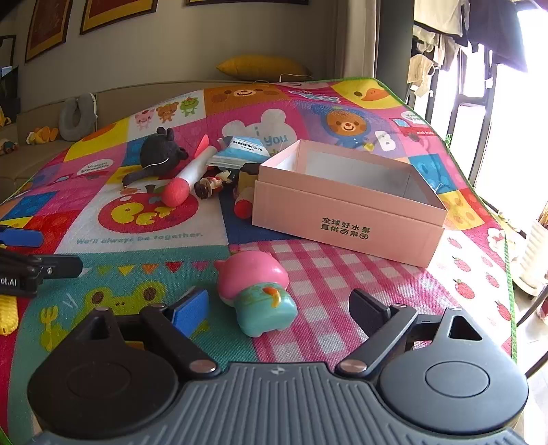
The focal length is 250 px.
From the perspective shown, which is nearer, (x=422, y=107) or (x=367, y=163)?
(x=367, y=163)

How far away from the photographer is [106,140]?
0.483 m

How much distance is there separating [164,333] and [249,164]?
288 mm

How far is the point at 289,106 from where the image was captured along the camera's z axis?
1.649 ft

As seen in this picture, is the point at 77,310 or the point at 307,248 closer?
the point at 77,310

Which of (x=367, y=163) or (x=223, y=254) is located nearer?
(x=223, y=254)

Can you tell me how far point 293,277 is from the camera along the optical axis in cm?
21.2

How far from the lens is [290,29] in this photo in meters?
1.042

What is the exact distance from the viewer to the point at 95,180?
0.360 metres

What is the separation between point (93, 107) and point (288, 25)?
1167mm

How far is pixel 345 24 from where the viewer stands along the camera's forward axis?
60.0 cm

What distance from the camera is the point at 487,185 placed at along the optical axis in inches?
75.45

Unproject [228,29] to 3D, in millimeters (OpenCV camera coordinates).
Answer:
(-268, -1094, 1050)

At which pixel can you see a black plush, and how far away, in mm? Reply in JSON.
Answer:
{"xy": [159, 150], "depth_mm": 361}

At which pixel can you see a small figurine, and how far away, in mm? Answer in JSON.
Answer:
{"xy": [214, 182], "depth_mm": 323}

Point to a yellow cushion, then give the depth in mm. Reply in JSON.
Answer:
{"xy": [261, 67], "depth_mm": 956}

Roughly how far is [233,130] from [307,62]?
972mm

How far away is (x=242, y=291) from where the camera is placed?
0.157m

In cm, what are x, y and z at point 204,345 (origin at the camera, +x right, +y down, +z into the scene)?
(-4.6, 7.2, 14.5)

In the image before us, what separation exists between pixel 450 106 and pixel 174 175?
332.7 cm

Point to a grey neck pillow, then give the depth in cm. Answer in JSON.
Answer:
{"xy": [77, 116], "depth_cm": 103.7}
